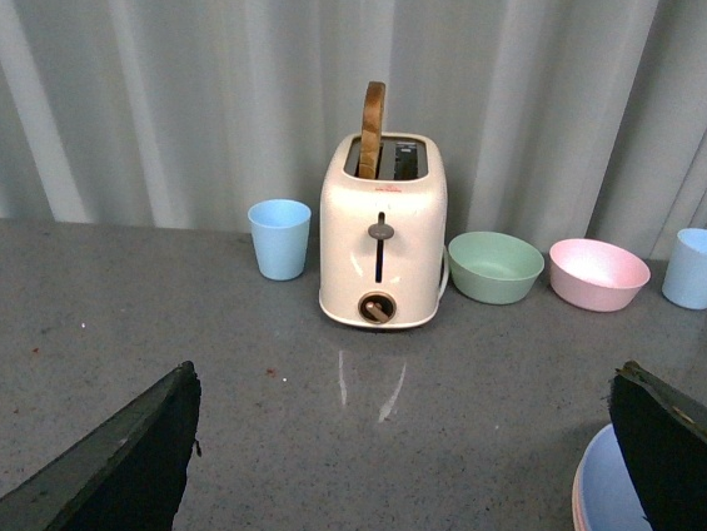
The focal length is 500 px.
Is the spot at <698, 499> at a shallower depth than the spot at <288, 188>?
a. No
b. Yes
b
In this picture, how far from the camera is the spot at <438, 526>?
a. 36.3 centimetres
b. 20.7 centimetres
a
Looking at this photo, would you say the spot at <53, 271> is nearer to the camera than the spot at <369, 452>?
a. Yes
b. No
b
